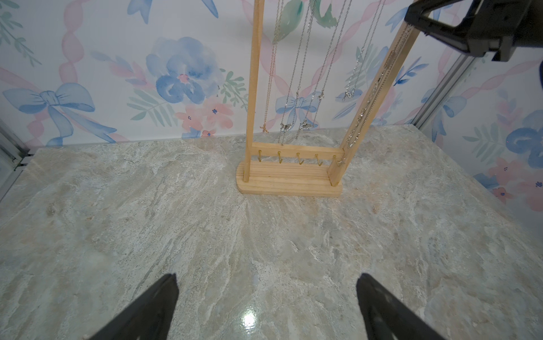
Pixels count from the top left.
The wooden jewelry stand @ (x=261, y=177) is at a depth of 438 mm.
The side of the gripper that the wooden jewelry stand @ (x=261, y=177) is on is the left.
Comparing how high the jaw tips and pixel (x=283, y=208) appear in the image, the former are lower.
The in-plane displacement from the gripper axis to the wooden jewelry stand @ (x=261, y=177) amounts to 15 mm to the left and 119 mm down.
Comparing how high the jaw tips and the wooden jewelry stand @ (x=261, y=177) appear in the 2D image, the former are lower.
